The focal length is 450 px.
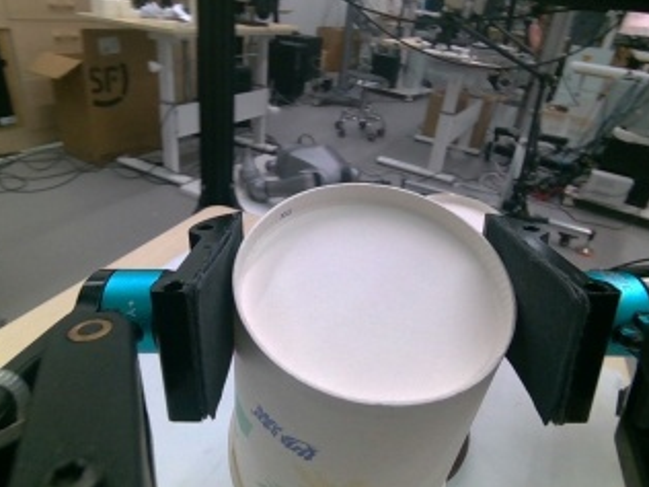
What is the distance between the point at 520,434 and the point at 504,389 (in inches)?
1.92

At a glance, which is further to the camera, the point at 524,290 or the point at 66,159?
the point at 66,159

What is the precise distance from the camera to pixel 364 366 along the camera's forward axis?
3.09 inches

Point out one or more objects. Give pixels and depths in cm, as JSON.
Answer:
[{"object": "cup", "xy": [370, 294], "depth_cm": 9.0}]

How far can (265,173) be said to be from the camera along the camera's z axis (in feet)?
6.879

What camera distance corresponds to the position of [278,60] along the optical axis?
3.606m

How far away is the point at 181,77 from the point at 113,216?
79.9cm

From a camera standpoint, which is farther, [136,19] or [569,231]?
[569,231]

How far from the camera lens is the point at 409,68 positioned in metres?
3.736

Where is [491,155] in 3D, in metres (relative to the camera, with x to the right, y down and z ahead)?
(1.133, -0.599, 3.016)

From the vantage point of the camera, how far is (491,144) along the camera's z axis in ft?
10.190

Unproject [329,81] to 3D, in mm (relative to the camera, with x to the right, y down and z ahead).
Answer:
(45, -1430, 3921)

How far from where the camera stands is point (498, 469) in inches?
13.40

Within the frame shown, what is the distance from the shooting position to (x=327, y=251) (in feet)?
0.319

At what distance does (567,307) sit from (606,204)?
279.1 cm

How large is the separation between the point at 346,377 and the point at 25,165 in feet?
8.608

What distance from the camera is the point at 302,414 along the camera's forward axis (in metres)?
0.077

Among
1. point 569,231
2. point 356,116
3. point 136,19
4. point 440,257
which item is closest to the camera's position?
point 440,257
